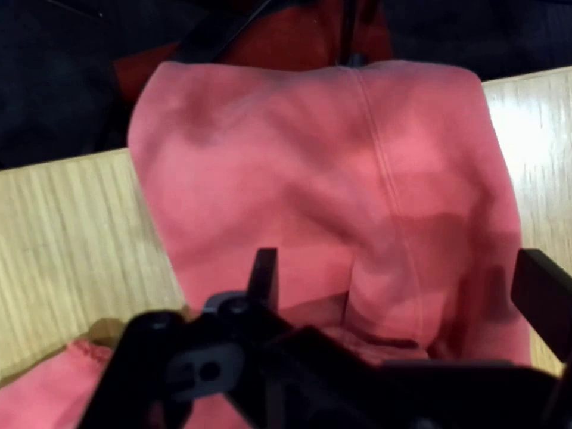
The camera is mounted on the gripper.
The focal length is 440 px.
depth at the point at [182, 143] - 8.3 inches
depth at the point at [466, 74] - 7.8 inches
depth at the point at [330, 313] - 8.8 inches
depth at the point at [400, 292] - 8.1 inches
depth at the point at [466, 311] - 8.1 inches
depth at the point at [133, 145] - 8.7 inches
